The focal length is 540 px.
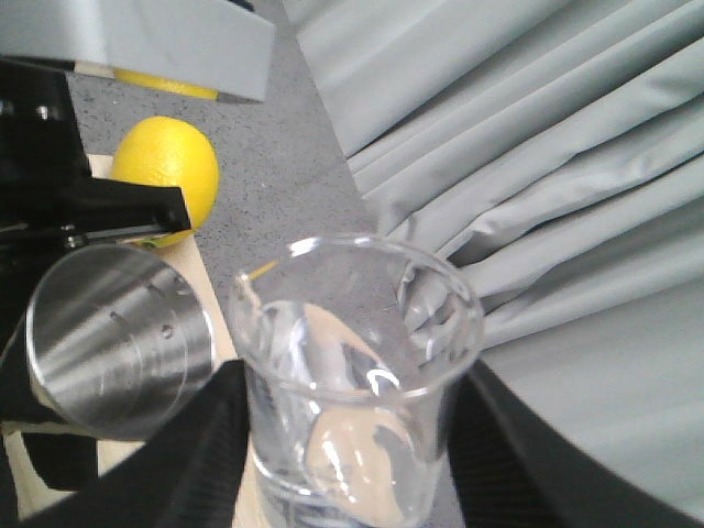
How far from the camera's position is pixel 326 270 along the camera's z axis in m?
0.121

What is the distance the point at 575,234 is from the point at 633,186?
70 mm

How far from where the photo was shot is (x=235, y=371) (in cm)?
10.6

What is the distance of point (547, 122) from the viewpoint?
23.09 inches

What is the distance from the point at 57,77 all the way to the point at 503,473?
0.459 ft

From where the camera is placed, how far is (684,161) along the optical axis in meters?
0.516

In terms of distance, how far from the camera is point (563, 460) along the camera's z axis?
78 millimetres

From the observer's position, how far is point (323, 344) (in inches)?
4.87

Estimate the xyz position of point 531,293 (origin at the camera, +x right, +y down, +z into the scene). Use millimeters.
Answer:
(197, 46, 607)

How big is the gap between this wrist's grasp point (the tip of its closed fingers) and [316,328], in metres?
0.018

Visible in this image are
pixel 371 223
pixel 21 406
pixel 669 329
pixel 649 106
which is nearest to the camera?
pixel 21 406

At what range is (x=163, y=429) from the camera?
0.085 m

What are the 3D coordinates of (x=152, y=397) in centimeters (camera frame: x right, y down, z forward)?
(-4.9, 3.5, 12.9)

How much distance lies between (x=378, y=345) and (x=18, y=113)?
0.331 feet

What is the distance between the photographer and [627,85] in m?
0.533

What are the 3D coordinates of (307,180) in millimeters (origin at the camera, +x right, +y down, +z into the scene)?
(-55, -80, 606)

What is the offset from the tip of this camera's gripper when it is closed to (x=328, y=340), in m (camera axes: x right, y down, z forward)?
(-0.007, -0.011, 0.007)

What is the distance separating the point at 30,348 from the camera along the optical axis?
10.4cm

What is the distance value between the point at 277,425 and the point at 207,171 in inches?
10.52

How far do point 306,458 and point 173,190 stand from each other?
0.124 meters

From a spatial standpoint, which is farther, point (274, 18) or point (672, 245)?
point (274, 18)

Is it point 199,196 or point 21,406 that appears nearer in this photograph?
point 21,406

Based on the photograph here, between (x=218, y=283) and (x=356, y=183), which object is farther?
(x=356, y=183)

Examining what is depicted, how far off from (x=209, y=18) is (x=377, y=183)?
57.3 cm

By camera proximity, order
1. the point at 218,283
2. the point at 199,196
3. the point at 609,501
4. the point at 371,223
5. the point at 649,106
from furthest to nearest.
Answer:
1. the point at 371,223
2. the point at 649,106
3. the point at 218,283
4. the point at 199,196
5. the point at 609,501

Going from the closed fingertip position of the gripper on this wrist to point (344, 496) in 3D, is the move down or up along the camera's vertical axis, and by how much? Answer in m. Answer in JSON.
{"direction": "down", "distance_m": 0.018}

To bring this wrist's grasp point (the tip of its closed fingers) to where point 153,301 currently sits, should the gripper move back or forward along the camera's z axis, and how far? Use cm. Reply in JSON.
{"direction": "forward", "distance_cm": 1.9}
